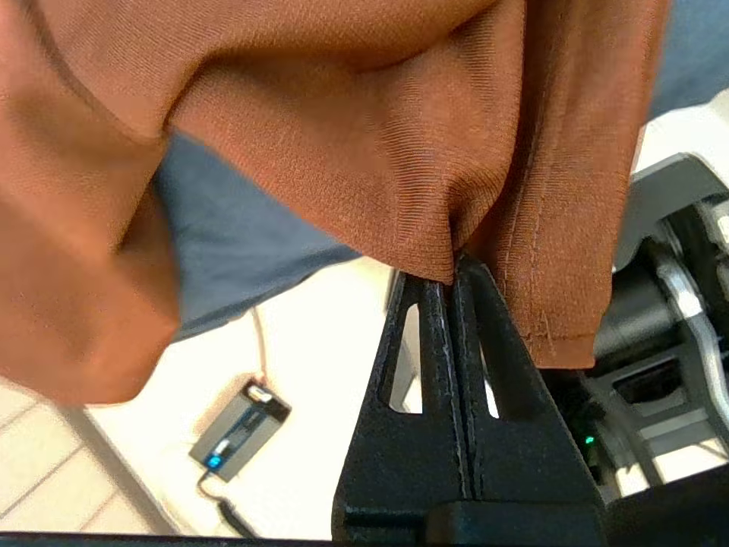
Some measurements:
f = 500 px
The distance from the camera to the spot at (x=46, y=140) is 18.7 centimetres.
The depth of the spot at (x=96, y=130) is 18.7 centimetres.
Looking at the spot at (x=131, y=499) and the spot at (x=320, y=432), what sits nearer the lens is the spot at (x=320, y=432).
The Euclidean distance from the spot at (x=46, y=140) to the spot at (x=140, y=425) measures 106.7 centimetres.
